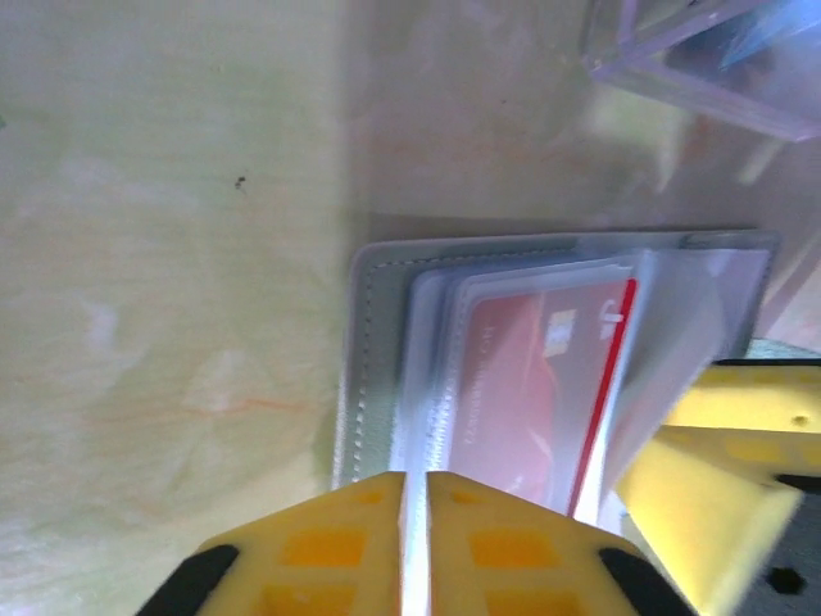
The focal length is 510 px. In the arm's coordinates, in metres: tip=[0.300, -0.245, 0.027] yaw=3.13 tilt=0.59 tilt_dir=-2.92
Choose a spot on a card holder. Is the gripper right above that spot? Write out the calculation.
Card holder: pixel (366, 371)
Going straight down, the gripper lands at: (399, 447)
Error right in the picture ~ -0.005 m
Error up in the picture ~ 0.017 m
Picture right, in the arm's axes = (cos(yaw), sin(yaw)) = (cos(3.13), sin(3.13)) = (-1.000, 0.012)
Picture up, in the arm's axes = (-sin(yaw), cos(yaw)) = (-0.012, -1.000)
Move = error right * picture right + error up * picture up = -0.005 * (-1.000, 0.012) + 0.017 * (-0.012, -1.000) = (0.005, -0.017) m
Target = tip + move = (0.300, -0.245) + (0.005, -0.017) = (0.305, -0.262) m
Length of the move = sqrt(0.005**2 + (-0.017)**2) = 0.018 m
Lined up (within 0.02 m)? 0.018 < 0.02, so yes
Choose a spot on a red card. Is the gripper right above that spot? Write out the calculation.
Red card: pixel (526, 384)
Going straight down, the gripper lands at: (399, 447)
Error right in the picture ~ 0.030 m
Error up in the picture ~ 0.006 m
Picture right, in the arm's axes = (cos(yaw), sin(yaw)) = (cos(3.13), sin(3.13)) = (-1.000, 0.012)
Picture up, in the arm's axes = (-sin(yaw), cos(yaw)) = (-0.012, -1.000)
Move = error right * picture right + error up * picture up = 0.030 * (-1.000, 0.012) + 0.006 * (-0.012, -1.000) = (-0.030, -0.006) m
Target = tip + move = (0.300, -0.245) + (-0.030, -0.006) = (0.270, -0.251) m
Length of the move = sqrt((-0.030)**2 + (-0.006)**2) = 0.031 m
Lined up (within 0.02 m)? 0.031 >= 0.02, so no
